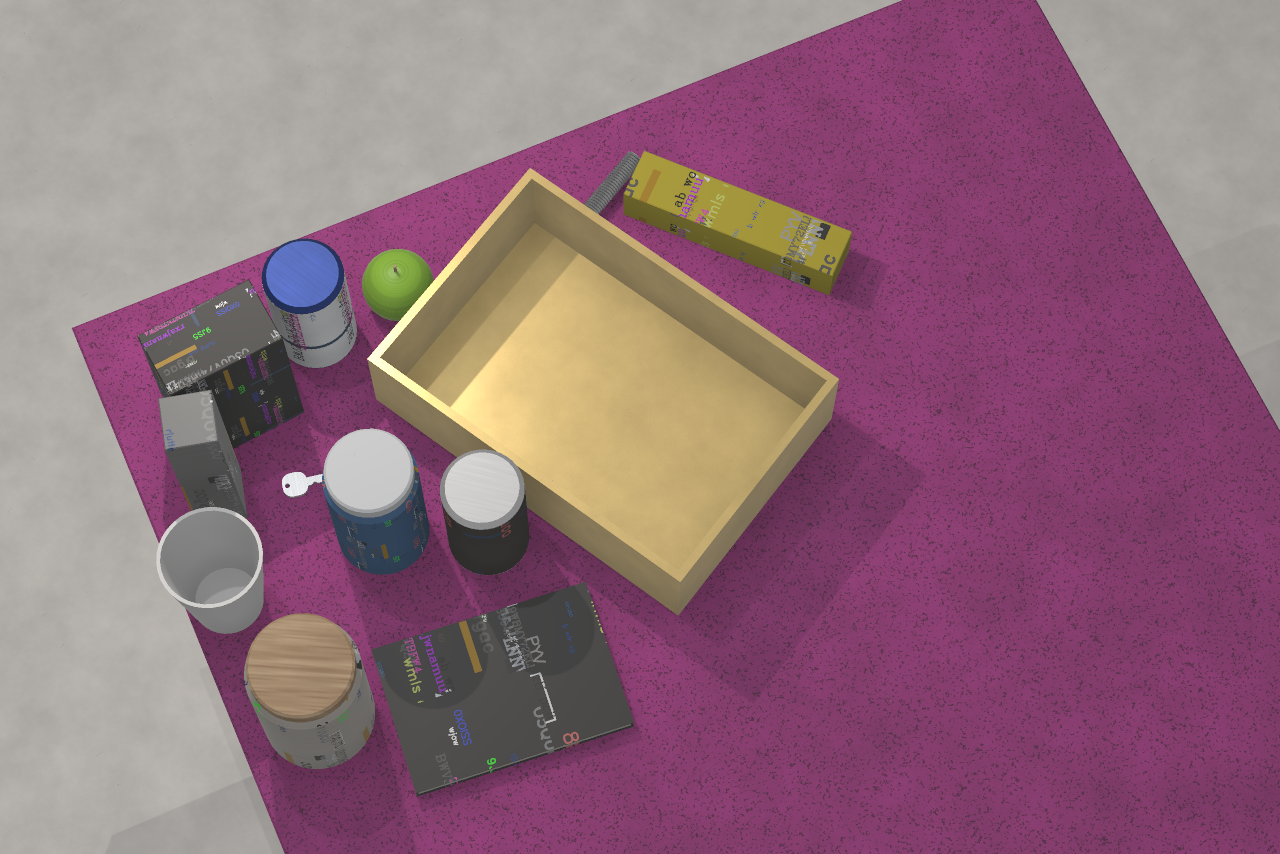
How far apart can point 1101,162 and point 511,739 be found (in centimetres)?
71.7

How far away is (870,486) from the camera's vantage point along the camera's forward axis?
228.7 centimetres

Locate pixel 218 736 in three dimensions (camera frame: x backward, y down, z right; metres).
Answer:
(-2.972, 0.331, -0.451)

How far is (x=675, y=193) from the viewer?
7.666 ft

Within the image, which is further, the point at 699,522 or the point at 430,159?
the point at 430,159

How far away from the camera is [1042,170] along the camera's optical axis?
2.392m

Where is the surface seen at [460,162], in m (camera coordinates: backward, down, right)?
(-3.220, -0.306, -0.208)

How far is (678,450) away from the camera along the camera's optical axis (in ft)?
7.527

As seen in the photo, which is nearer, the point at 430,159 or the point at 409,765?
the point at 409,765

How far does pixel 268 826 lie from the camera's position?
9.635 ft

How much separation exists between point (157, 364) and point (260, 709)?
28.3cm

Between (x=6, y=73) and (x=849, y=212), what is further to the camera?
(x=6, y=73)

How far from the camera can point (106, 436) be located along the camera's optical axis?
3095mm

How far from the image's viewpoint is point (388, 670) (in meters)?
2.215

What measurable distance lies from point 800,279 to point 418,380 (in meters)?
0.332

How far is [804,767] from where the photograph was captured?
7.222 feet

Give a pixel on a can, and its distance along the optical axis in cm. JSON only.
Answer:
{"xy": [310, 302], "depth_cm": 221.0}

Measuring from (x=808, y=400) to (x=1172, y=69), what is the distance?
116.6 cm
